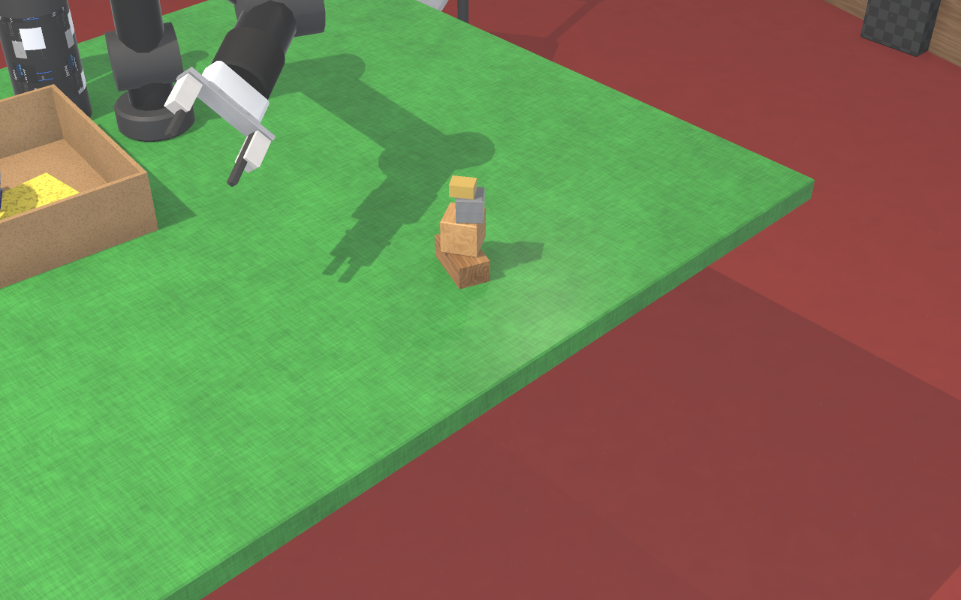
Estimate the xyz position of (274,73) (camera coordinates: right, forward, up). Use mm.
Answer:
(-202, 1154, 222)

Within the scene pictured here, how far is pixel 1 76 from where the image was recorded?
5.309 feet

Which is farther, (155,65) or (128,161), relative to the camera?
(155,65)

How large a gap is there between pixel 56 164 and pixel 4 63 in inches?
87.52

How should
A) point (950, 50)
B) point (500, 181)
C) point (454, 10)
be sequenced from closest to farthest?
1. point (500, 181)
2. point (950, 50)
3. point (454, 10)

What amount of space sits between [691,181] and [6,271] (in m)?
0.78

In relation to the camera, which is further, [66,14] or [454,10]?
[454,10]

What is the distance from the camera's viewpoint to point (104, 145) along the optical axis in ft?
4.42

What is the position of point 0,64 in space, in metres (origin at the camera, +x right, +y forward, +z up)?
(-1.388, 3.405, 0.683)

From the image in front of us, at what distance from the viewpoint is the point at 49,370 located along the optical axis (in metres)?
1.13

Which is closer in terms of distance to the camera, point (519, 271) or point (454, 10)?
point (519, 271)

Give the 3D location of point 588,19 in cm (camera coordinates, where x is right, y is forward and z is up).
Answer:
(33.5, 366.5, 87.5)

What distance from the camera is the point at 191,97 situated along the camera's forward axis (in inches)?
43.05

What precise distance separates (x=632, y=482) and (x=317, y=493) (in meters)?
1.19

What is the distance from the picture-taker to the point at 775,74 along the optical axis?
337.2cm

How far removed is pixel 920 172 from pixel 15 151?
88.81 inches

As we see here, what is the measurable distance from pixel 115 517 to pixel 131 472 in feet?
0.17

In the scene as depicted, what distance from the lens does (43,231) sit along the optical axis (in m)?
1.23

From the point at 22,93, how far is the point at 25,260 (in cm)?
28.6

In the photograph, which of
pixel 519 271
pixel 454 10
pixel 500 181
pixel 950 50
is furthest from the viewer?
pixel 454 10

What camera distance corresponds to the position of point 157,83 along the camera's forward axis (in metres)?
1.45

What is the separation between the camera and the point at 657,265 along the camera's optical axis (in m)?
1.27

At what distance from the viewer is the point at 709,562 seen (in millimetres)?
1964
